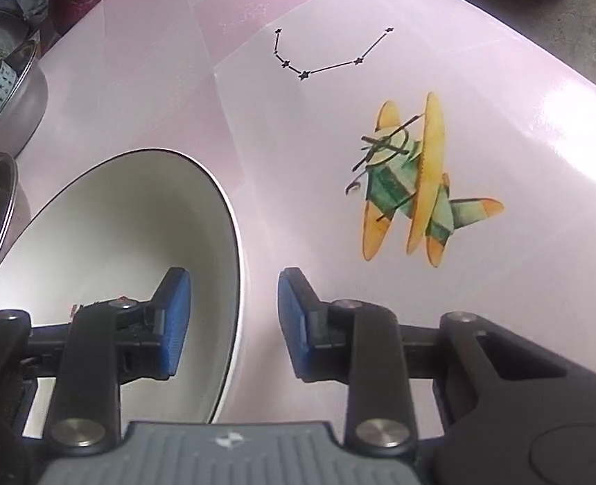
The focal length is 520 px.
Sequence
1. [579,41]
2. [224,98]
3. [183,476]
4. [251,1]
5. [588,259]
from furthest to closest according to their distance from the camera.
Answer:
[579,41], [251,1], [224,98], [588,259], [183,476]

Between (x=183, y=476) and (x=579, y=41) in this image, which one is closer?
(x=183, y=476)

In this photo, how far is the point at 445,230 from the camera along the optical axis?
6.40 inches

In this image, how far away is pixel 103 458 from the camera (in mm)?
54

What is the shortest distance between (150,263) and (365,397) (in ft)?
0.455

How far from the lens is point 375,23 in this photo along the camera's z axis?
23.3 centimetres

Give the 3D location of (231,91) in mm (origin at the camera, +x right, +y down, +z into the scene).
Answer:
(-35, -80, 265)

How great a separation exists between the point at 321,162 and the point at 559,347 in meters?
0.119

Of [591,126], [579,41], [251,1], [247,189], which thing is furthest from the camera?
[579,41]

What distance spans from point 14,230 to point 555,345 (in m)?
0.283

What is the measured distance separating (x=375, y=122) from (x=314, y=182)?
34 mm

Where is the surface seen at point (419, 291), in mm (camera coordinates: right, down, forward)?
(38, 16, 159)

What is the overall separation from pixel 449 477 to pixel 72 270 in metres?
0.191

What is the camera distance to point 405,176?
18.1cm

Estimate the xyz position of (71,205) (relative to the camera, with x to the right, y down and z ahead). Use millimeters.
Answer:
(-96, -14, 207)

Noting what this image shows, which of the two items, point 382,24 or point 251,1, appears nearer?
point 382,24

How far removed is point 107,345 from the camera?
0.261ft

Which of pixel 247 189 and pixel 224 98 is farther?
pixel 224 98

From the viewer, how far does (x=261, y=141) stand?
23.2 centimetres

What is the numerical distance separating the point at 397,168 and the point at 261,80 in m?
0.104

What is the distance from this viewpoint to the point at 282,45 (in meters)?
0.258

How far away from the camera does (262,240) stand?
0.671ft

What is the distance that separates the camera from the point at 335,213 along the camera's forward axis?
19.1 cm
